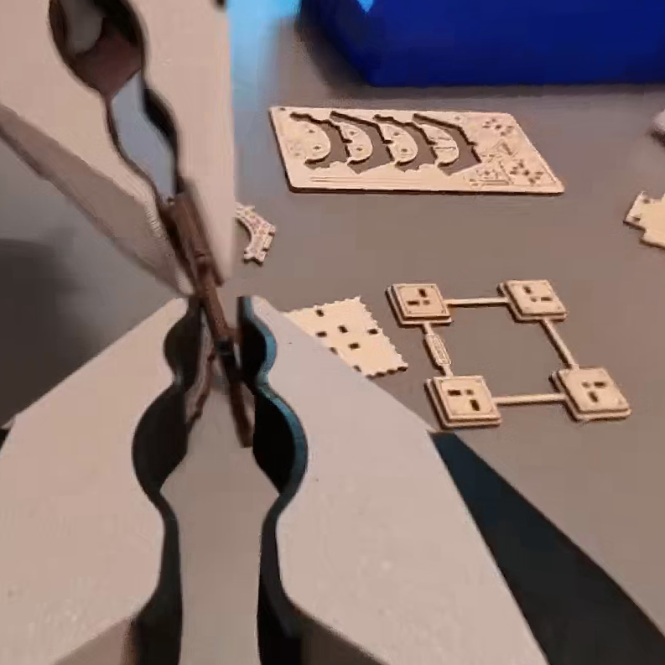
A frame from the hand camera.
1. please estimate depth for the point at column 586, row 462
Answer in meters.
0.290 metres
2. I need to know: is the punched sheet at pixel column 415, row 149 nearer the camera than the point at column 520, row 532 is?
Nope
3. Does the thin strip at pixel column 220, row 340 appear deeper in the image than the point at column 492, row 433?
Nope
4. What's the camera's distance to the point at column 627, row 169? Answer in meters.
0.467 metres
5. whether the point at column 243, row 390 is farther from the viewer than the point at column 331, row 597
Yep
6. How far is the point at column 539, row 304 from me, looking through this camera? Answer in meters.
0.347 metres
